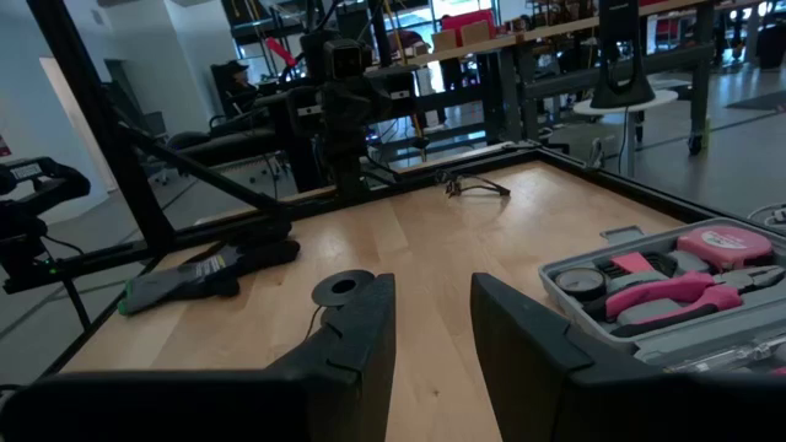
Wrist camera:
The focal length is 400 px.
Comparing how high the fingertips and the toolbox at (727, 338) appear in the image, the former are higher.
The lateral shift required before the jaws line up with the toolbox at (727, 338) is 20.8 cm to the right.
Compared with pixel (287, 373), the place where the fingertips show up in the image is higher.
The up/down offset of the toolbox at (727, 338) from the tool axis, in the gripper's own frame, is 11.0 cm down.
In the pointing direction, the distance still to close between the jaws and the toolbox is 12.6 cm.
